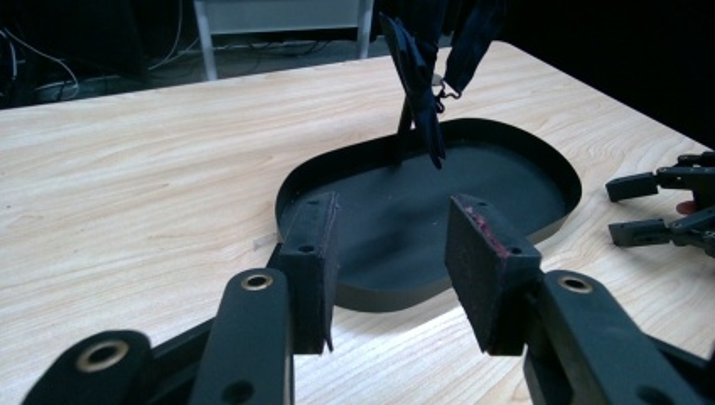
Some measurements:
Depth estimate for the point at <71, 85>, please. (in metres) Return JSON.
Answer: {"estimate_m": 1.514}
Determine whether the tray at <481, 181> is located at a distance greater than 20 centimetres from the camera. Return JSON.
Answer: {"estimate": true}
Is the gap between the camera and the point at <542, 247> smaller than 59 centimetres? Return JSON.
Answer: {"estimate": true}
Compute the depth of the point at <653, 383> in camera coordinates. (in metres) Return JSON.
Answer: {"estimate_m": 0.047}
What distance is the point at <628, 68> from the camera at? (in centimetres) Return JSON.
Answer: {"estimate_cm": 86.1}
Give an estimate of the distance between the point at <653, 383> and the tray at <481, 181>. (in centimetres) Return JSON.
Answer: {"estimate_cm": 34.0}
